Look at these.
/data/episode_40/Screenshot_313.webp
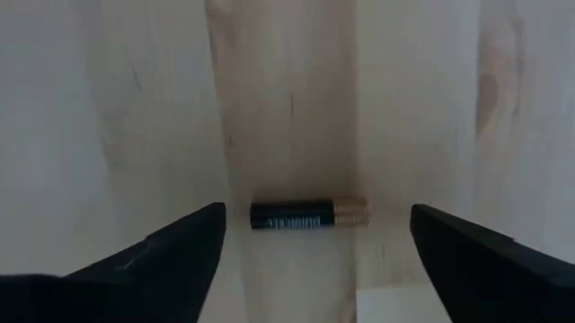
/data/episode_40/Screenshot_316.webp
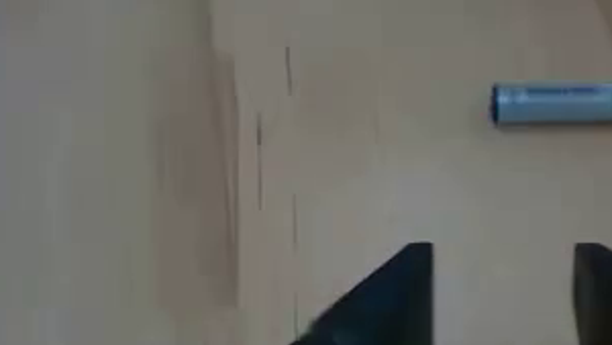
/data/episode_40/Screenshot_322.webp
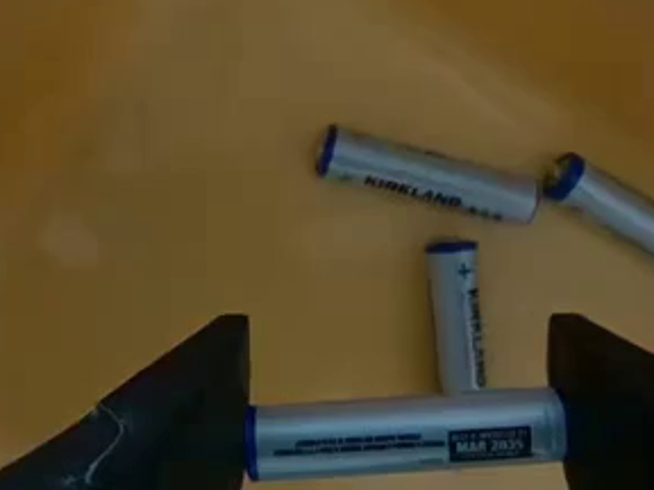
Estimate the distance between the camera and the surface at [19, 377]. 5.6 in.
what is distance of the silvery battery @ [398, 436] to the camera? 3.8 in.
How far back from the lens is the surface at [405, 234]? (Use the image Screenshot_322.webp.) 6.0 in.
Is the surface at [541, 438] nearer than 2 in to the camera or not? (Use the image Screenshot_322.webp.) No.
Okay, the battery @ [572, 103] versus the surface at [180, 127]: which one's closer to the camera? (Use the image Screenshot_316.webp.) The battery @ [572, 103].
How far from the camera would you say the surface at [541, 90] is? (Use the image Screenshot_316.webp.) 6.6 in.
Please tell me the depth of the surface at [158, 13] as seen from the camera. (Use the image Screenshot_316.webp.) 8.6 in.
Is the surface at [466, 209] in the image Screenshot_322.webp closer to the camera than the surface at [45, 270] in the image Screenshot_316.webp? Yes.
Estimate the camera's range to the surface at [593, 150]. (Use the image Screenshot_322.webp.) 6.1 in.
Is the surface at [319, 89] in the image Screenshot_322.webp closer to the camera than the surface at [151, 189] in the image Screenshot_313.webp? No.
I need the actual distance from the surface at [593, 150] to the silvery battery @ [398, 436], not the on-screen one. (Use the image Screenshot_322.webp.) 3.5 in.
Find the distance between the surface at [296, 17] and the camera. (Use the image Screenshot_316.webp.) 8.0 in.
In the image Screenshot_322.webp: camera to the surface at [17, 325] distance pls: 5.6 in.
